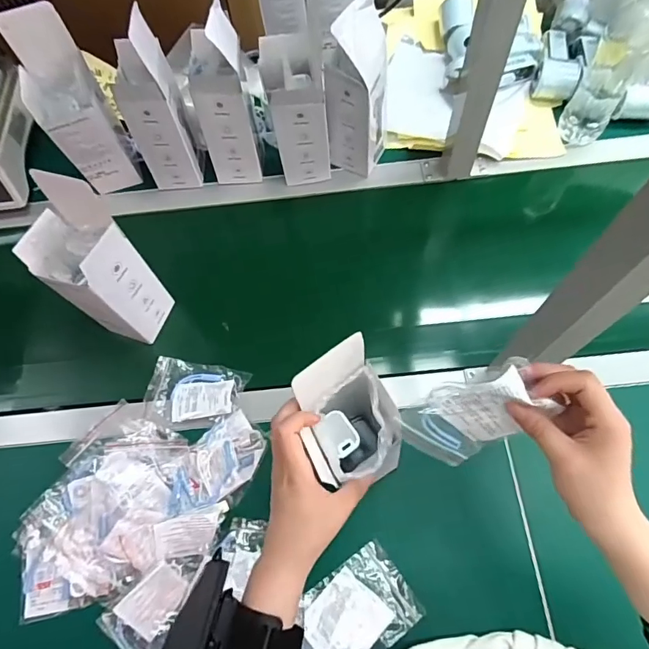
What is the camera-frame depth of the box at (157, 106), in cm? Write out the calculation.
Edges: (130, 13), (202, 184)
Actual size across the line of sight ≈ 25.6 cm
Size in the image = sqrt((202 - 130)^2 + (184 - 13)^2) = 186 px
Focal length ≈ 460 px
Distance from the camera = focal length * actual size / size in the image = 460 * 25.6 / 186 = 63.3 cm
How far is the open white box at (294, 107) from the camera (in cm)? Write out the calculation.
Edges: (286, 34), (307, 183)
Actual size across the line of sight ≈ 21.1 cm
Size in the image = sqrt((307 - 286)^2 + (183 - 34)^2) = 150 px
Distance from the camera = focal length * actual size / size in the image = 460 * 21.1 / 150 = 64.7 cm
